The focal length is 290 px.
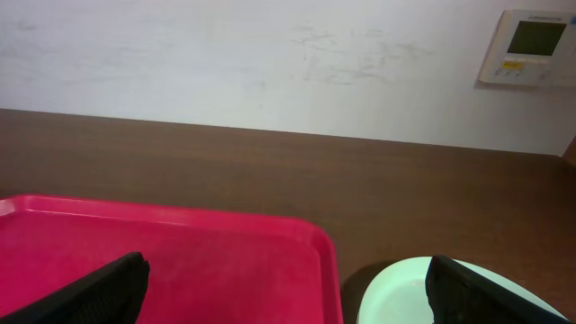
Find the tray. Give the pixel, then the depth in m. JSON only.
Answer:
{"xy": [180, 261], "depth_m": 0.303}

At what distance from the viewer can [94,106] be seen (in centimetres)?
63.7

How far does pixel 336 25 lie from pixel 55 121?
1.941 feet

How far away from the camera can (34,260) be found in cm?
29.1

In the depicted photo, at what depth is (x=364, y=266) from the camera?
320mm

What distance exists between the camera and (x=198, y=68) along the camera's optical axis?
0.59 metres

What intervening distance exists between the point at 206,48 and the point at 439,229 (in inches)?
19.99

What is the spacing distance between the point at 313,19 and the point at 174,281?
1.568ft

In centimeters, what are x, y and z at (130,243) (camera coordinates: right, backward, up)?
(-17.2, -32.1, -9.1)

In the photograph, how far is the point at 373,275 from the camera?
1.016ft

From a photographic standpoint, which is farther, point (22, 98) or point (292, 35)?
point (22, 98)

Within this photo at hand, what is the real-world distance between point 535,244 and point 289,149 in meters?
0.39

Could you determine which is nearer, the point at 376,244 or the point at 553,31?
the point at 376,244

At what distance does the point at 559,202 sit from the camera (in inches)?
18.51

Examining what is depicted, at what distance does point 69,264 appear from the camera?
29.1 centimetres

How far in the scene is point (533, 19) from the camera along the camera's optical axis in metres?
0.51

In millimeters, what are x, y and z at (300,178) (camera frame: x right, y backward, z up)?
(24, -473, -29)

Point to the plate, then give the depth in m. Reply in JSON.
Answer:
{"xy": [406, 292], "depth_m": 0.276}
